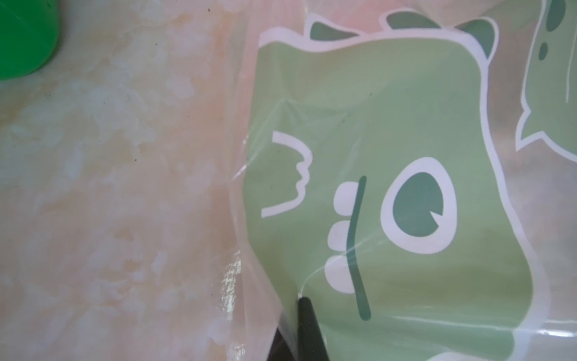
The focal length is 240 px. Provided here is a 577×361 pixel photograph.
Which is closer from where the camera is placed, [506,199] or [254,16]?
[506,199]

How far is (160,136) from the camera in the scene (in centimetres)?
16.3

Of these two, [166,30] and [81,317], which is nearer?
[81,317]

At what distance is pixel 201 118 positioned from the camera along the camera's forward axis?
0.17 m

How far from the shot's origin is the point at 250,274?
5.94 inches

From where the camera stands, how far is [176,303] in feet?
0.49

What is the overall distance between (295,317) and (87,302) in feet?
0.46

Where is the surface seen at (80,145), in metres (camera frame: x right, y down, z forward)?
(-0.135, -0.022, 0.161)

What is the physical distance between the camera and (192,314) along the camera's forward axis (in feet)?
0.48

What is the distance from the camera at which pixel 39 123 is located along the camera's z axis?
16.2 cm

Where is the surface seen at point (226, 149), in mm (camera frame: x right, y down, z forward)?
(-41, -20, 162)

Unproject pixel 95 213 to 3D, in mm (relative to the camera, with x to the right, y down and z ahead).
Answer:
(-121, 19, 155)

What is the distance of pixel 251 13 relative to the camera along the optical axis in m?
0.18

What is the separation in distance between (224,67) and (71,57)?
10.4 cm

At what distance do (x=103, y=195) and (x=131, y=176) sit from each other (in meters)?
0.02

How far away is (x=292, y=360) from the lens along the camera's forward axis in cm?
6.6

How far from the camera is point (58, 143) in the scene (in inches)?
6.33

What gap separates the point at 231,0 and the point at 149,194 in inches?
5.76

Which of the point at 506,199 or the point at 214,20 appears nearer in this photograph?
the point at 506,199

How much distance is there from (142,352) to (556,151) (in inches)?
11.53

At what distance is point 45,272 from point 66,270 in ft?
0.04
